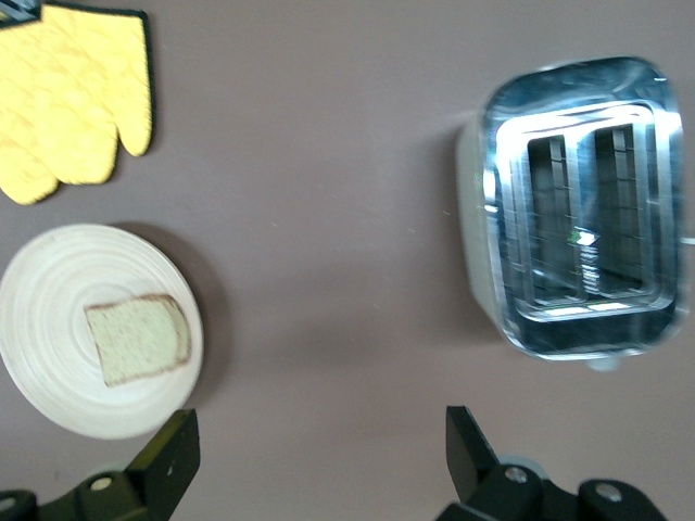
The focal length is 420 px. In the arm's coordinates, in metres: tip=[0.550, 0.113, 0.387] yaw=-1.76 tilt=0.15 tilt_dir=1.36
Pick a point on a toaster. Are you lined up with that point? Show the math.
Toaster: pixel (582, 206)
Where the gripper would land: (383, 274)
Gap right in the image ~ 0.175 m
Gap up in the image ~ 0.083 m
Image right, in the arm's axes = (cos(yaw), sin(yaw)) = (cos(-1.76), sin(-1.76)) = (-0.188, -0.982)
Image up, in the arm's axes = (-sin(yaw), cos(yaw)) = (0.982, -0.188)
Move = gap right * image right + gap up * image up = 0.175 * (-0.188, -0.982) + 0.083 * (0.982, -0.188) = (0.049, -0.187) m
New position = tip + move = (0.550, 0.113) + (0.049, -0.187) = (0.599, -0.074) m
Length of the move = sqrt(0.049**2 + (-0.187)**2) = 0.193 m
Lined up (within 0.02 m)? 0.193 >= 0.02, so no
